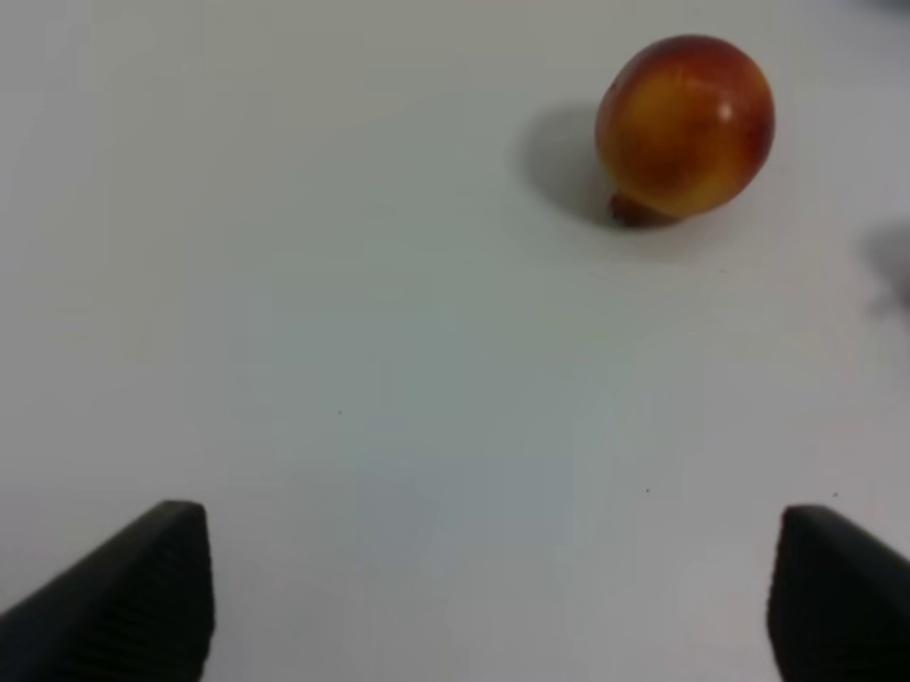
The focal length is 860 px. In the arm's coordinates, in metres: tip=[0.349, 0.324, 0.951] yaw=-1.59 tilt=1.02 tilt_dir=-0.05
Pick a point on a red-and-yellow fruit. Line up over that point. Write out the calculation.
Red-and-yellow fruit: pixel (686, 128)
Where the gripper would land: below the picture
Gap right in the picture ≈ 0.096 m
Gap up in the picture ≈ 0.233 m
Picture right, in the arm's axes = (cos(yaw), sin(yaw)) = (cos(-1.59), sin(-1.59)) = (-0.019, -1.000)
Picture up, in the arm's axes = (-sin(yaw), cos(yaw)) = (1.000, -0.019)
Move = gap right × picture right + gap up × picture up = 0.096 × (-0.019, -1.000) + 0.233 × (1.000, -0.019) = (0.231, -0.100) m
Goal = tip + move = (0.349, 0.324) + (0.231, -0.100) = (0.580, 0.224) m
Length of the move = √(0.231² + (-0.100)²) = 0.252 m
Lined up to begin with (within 0.02 m)? 0.252 ≥ 0.02, so no
